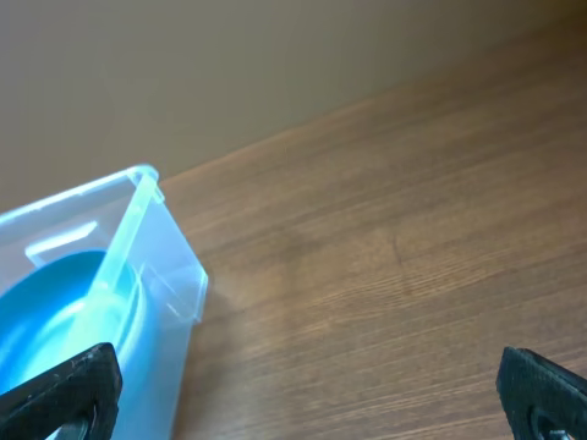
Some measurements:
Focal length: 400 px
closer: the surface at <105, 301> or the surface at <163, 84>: the surface at <105, 301>
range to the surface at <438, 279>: 0.326 m
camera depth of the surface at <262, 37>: 0.553 m
